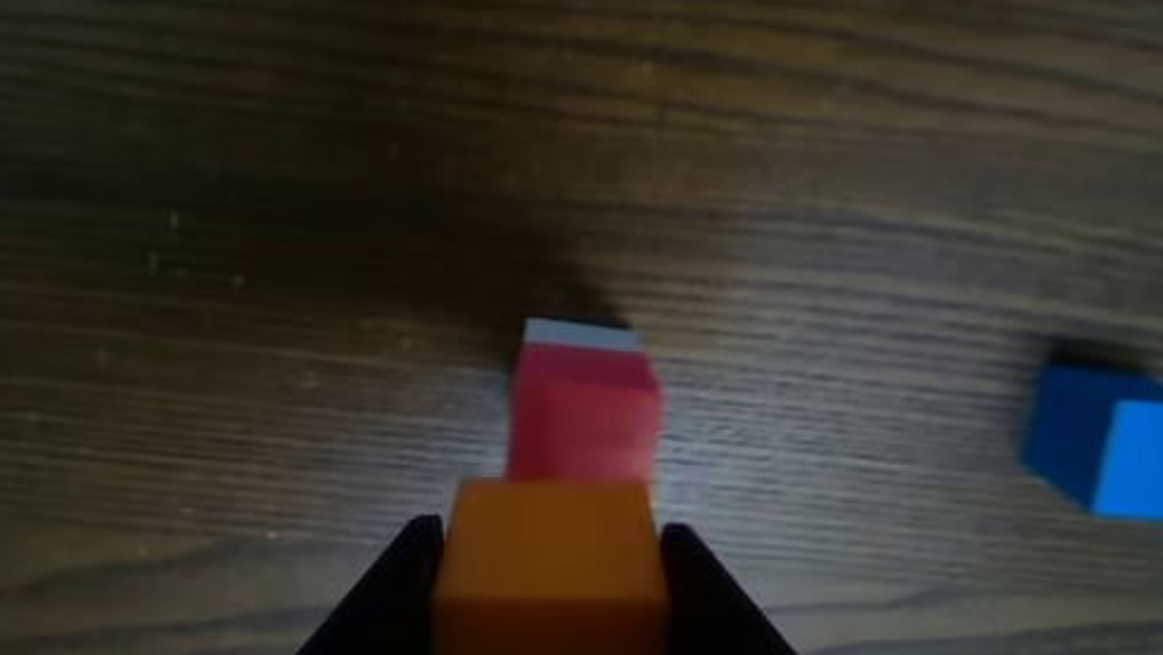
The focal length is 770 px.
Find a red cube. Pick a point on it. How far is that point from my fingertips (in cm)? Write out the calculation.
Where the fingertips would meet: at (542, 571), depth ≈ 9.6 cm
Red cube: at (587, 411), depth ≈ 13.2 cm
Ahead = object depth − fingertip depth = 13.2 − 9.6 = 3.6 cm
Right of the fingertips ≈ 0.8 cm
Down from the fingertips ≈ -1.4 cm
Distance = √(ahead² + right² + down²) = √(3.6² + 0.8² + (-1.4)²) = 3.9 cm
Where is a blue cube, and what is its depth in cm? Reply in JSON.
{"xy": [1133, 449], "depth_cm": 16.0}
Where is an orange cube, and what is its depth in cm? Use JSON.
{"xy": [547, 587], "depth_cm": 8.1}
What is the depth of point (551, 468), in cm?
13.3
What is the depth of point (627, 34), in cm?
17.1
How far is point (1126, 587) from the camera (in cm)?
19.4
